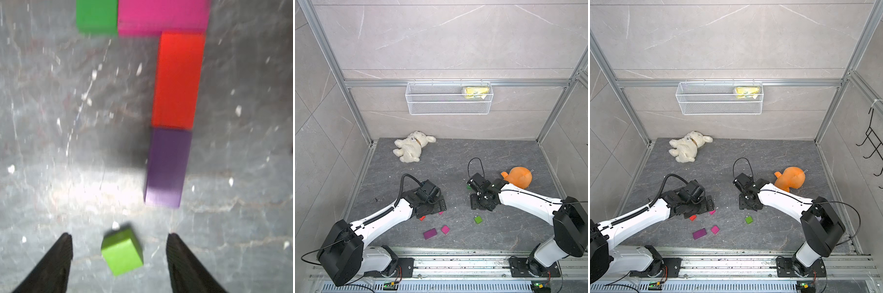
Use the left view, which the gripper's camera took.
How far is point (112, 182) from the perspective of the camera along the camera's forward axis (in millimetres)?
150

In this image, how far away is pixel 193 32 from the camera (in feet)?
0.39

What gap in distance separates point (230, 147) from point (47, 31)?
0.576ft

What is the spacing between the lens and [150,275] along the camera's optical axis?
0.17 m

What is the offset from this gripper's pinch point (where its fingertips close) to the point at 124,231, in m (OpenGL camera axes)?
(-0.009, -0.027, -0.064)

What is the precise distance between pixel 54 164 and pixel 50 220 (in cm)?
5.6

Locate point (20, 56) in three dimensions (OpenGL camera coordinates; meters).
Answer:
(-0.104, 0.070, -0.123)

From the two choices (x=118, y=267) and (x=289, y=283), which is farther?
(x=289, y=283)

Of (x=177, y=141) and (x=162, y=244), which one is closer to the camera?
(x=177, y=141)

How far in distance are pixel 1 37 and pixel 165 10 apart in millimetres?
131

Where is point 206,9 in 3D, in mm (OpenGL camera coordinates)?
(39, 85, -116)

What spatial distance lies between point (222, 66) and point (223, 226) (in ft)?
0.43

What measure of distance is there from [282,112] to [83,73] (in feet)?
0.54

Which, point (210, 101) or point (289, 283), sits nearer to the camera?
point (210, 101)

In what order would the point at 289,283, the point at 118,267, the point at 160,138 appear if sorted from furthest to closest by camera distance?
the point at 289,283
the point at 118,267
the point at 160,138

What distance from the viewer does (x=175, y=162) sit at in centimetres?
13.4

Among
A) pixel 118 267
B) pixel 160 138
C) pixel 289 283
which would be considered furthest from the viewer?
pixel 289 283

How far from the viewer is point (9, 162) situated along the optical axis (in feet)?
0.45

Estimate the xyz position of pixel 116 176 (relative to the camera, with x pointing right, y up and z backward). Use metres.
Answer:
(-0.029, -0.026, -0.149)

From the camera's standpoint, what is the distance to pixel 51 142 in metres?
0.14

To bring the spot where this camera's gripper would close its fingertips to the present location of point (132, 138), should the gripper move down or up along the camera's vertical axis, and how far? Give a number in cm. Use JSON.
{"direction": "up", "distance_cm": 5.8}

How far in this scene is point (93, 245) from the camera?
0.16 meters

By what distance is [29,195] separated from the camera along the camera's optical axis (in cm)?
14.6

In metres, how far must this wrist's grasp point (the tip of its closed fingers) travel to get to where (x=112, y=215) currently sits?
0.07

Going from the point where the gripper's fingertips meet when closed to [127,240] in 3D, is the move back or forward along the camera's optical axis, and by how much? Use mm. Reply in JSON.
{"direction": "forward", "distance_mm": 54}

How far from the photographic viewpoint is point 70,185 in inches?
5.80

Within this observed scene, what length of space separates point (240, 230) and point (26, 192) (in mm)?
206
